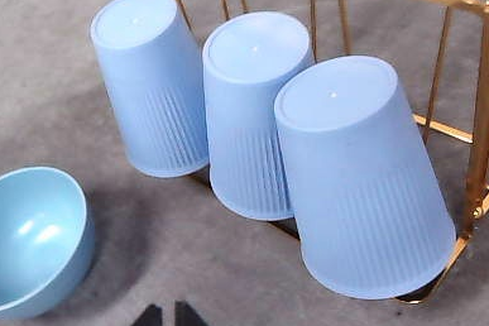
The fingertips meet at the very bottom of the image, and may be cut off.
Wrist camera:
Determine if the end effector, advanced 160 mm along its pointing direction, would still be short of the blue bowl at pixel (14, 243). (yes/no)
yes
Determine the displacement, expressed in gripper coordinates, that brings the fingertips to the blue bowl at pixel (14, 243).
left by 120 mm / down by 133 mm / forward by 301 mm
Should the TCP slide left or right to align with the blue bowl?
left
